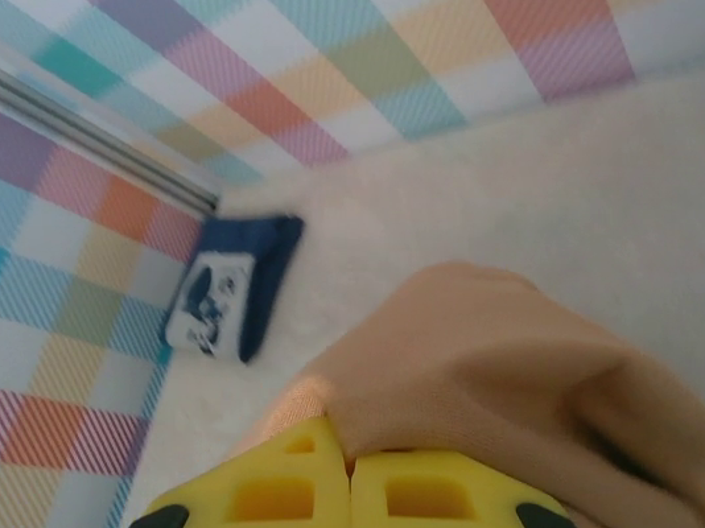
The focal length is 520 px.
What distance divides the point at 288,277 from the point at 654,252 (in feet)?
1.404

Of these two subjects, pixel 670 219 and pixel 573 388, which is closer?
pixel 573 388

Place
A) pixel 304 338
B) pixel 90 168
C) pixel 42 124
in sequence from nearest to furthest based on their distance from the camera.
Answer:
pixel 304 338 < pixel 42 124 < pixel 90 168

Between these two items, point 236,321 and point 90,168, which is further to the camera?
point 90,168

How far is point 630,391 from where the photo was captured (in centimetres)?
10.4

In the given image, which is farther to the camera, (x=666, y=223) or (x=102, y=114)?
(x=102, y=114)

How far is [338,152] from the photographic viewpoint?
2.349 feet

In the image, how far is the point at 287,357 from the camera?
2.092ft

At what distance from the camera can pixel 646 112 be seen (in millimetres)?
471

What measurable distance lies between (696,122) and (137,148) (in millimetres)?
736

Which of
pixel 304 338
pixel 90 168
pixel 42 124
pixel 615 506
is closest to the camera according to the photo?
pixel 615 506

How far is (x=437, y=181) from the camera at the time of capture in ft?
1.954

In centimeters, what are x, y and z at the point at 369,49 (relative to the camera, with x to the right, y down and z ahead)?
(1.7, -22.0, 52.7)

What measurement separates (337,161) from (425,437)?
66.9cm

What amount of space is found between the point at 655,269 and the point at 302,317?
1.267 feet

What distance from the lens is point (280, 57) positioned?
1.841ft

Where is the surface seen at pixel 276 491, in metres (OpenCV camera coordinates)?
(-0.010, 0.031, 0.071)

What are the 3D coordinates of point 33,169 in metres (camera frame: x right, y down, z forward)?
(-0.454, -0.135, 0.720)

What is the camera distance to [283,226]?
696 mm

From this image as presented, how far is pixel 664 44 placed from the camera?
45.5cm

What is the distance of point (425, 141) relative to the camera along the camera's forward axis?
63.3 centimetres

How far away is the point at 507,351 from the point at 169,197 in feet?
2.852

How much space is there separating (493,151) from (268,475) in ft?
1.772
